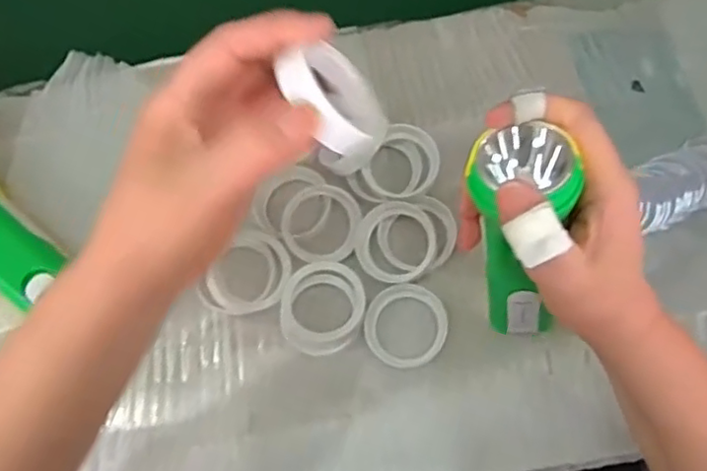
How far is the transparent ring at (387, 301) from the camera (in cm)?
39.9
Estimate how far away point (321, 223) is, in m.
0.402
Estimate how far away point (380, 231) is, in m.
0.400
